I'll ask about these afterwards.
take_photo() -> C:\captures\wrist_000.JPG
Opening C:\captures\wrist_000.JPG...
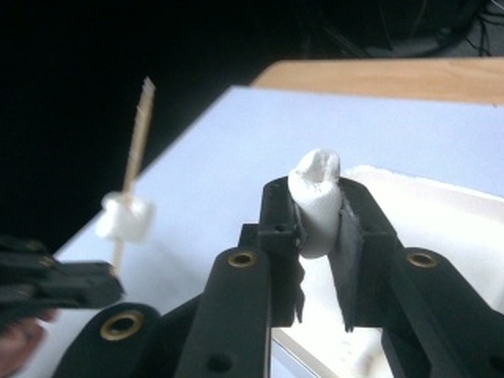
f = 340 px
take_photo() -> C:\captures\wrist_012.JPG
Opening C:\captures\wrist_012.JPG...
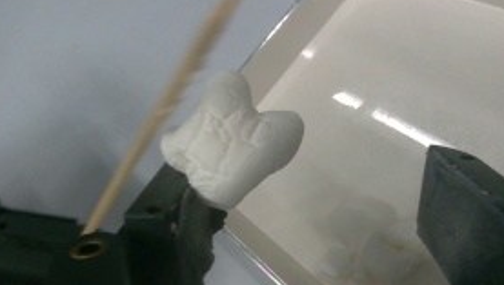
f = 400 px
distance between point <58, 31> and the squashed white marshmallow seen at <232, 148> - 28.3cm
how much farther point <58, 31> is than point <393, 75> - 14.5cm
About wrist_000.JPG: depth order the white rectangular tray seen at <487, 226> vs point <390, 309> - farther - the white rectangular tray seen at <487, 226>
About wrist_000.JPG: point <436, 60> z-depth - 38.3cm
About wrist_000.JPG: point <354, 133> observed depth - 34.2cm
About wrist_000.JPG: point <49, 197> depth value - 99.4cm
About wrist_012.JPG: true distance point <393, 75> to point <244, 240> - 9.4cm
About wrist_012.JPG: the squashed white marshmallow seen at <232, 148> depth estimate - 8.3cm
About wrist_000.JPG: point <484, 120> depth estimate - 26.7cm
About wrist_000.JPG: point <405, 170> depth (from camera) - 27.6cm
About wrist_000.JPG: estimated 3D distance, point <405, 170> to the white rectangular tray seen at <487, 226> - 8.1cm
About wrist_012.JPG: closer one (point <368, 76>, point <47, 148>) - point <368, 76>
